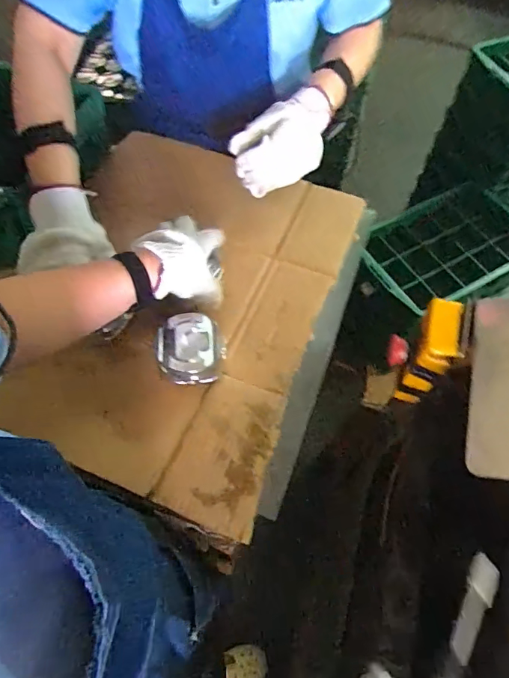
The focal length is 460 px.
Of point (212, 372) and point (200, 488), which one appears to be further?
point (212, 372)

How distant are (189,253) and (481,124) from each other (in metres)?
1.34

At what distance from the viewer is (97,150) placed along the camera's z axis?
2.626 feet

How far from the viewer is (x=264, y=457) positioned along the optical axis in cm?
55.2

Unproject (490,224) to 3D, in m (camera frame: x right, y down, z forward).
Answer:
(0.723, -0.349, 1.422)

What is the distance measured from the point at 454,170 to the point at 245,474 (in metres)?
1.39

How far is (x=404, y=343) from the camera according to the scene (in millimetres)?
587

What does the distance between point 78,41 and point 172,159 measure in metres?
0.22

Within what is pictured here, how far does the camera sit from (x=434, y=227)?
1474 mm

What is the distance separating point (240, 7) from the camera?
0.63 m

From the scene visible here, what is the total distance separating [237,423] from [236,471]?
0.06 metres

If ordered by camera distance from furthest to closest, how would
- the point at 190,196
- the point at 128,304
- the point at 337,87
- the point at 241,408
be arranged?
the point at 190,196, the point at 337,87, the point at 241,408, the point at 128,304

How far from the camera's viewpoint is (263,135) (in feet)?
2.16

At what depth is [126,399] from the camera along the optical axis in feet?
2.00

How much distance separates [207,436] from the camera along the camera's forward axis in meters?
0.56

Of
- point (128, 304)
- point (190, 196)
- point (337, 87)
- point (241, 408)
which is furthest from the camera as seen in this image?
point (190, 196)

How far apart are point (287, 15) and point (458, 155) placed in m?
1.06

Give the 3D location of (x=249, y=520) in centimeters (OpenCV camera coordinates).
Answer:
(-0.5, 20.3, 52.0)

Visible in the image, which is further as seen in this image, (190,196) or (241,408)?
(190,196)

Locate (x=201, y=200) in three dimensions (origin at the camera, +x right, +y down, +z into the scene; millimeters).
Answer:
(-94, -246, 826)

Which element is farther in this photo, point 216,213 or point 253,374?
point 216,213

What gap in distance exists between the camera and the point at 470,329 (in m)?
0.51

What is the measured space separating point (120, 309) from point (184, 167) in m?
0.41
